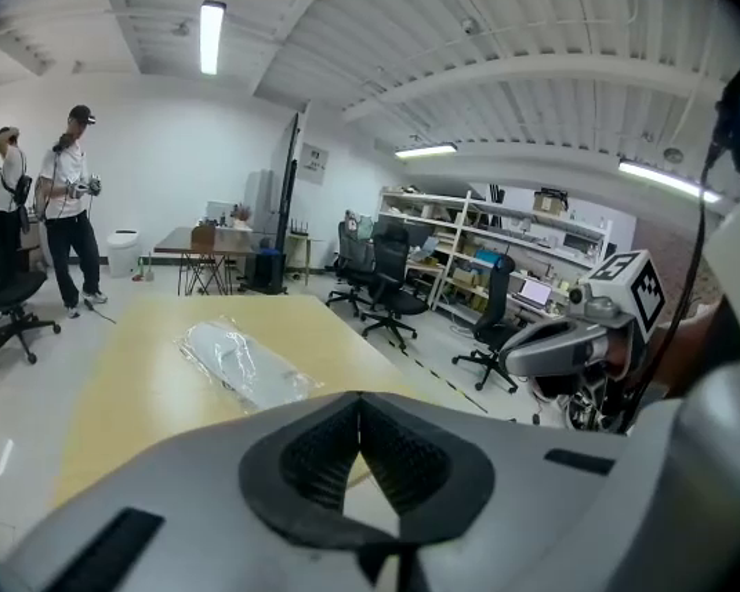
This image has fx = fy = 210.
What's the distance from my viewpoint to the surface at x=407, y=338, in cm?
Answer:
~234.2 centimetres
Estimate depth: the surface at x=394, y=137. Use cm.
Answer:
~353.8 centimetres
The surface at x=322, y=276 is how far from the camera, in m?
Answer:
~3.795 metres
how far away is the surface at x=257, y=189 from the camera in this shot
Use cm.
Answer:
~239.6 centimetres
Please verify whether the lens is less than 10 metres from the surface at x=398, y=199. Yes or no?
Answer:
yes
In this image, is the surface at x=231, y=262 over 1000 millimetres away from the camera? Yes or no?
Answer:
yes
